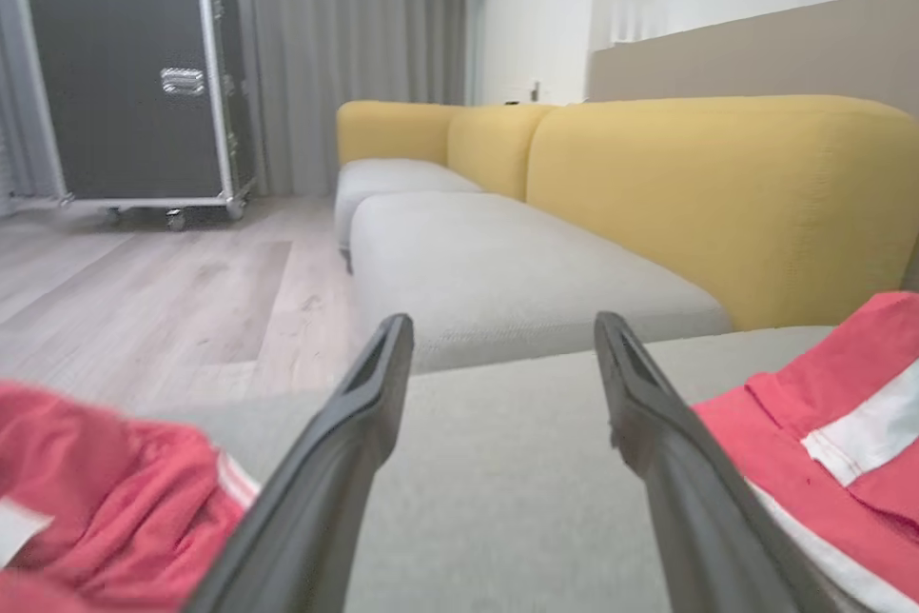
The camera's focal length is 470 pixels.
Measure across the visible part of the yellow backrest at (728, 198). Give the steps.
Actual size ≈ 41.9 cm
Edge pixels: (727, 98), (731, 316)
Size in pixels = √((731 - 727)² + (316 - 98)²) = 218 px
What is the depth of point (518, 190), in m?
1.761
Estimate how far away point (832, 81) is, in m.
0.956
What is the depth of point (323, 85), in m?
3.150
